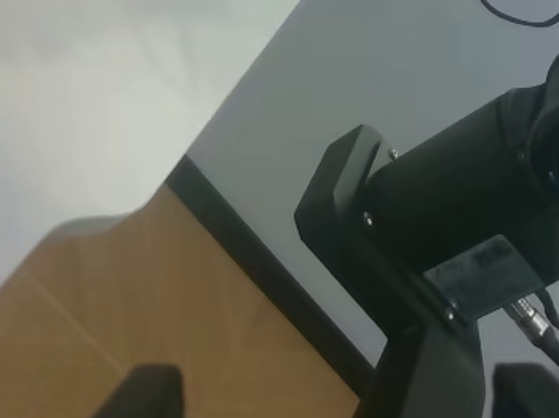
> The spot at pixel [91, 260]: less than 60 centimetres from camera? Reply YES or NO.
NO
> How far back from the lens is the spot at pixel [269, 110]? Use cm.
120.6 centimetres
> camera to the spot at pixel [404, 184] longer than camera to the spot at pixel [305, 55]? Reply YES or NO.
NO
> Farther one, the spot at pixel [261, 11] or the spot at pixel [438, 235]?
the spot at pixel [261, 11]
